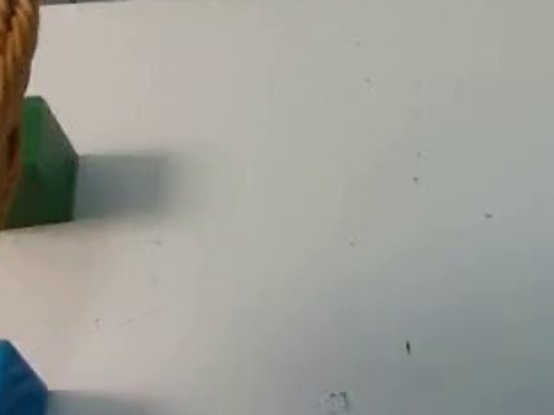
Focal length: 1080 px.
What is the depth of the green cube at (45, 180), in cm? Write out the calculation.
Real span ≈ 6.2 cm
Edges: (39, 225), (54, 114)
Span in the image = √((54 - 39)² + (225 - 114)²) = 112 px
Distance = focal length · real span / span in the image = 1080 · 6.2 / 112 = 59.8 cm
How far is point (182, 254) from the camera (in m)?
0.59
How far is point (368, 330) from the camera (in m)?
0.55
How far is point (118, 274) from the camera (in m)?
0.58
